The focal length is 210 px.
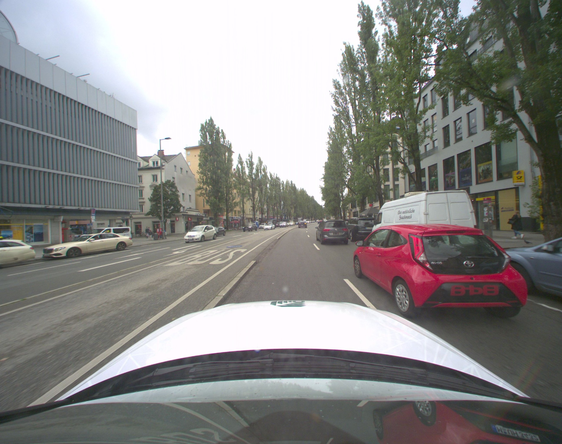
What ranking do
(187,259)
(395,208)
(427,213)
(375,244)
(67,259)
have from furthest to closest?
(67,259), (395,208), (187,259), (427,213), (375,244)

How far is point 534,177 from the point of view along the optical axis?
8.54m

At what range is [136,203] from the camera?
33.6 metres

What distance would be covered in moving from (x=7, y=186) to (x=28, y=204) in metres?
2.13

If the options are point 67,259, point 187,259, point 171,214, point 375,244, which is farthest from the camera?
point 171,214

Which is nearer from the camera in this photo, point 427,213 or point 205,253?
point 427,213

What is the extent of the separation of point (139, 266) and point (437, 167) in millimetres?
33144

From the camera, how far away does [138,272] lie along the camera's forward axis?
663cm

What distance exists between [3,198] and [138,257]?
22.1 metres

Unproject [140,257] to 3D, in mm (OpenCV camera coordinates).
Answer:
(-7973, 1975, 11629)

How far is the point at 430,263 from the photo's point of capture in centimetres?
297

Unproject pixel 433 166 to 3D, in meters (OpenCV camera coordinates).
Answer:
(19.13, -6.87, 27.05)

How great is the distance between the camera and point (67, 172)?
25.1 m

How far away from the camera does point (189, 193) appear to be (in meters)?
57.1

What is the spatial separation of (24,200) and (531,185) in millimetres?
38716

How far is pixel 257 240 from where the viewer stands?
16.6 metres

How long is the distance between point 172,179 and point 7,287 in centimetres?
4902

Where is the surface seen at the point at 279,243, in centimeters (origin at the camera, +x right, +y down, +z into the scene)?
(-39, 157, 1468)

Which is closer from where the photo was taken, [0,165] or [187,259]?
[187,259]

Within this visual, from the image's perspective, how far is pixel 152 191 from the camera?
41590 millimetres

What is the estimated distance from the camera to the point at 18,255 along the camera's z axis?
1104 cm

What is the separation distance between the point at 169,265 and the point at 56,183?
91.5ft

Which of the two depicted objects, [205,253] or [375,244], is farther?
[205,253]
